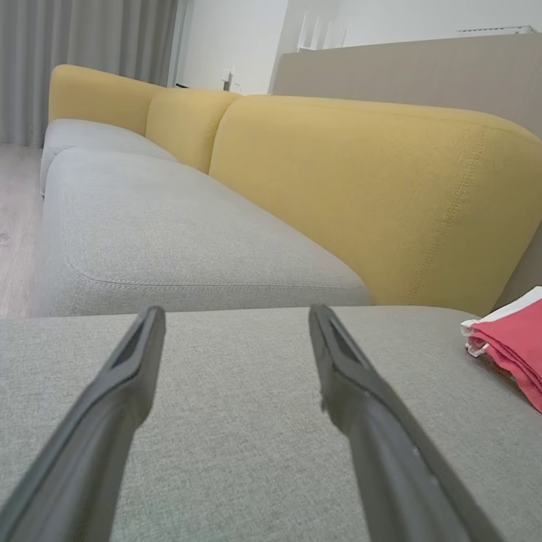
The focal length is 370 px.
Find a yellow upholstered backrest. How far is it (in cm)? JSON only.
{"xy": [409, 183], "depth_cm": 69.5}
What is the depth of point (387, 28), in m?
1.43
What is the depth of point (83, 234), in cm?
57.3
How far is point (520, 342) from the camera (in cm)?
35.9
